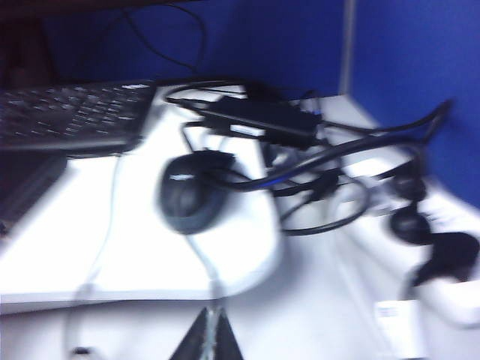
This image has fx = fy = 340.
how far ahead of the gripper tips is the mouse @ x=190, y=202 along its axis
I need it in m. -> 0.143 m
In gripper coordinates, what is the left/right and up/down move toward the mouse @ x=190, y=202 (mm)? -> 34 mm left / 65 mm down
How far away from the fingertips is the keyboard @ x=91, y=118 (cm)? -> 38.2 cm
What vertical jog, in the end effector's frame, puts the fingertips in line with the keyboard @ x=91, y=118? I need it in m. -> 0.073 m down
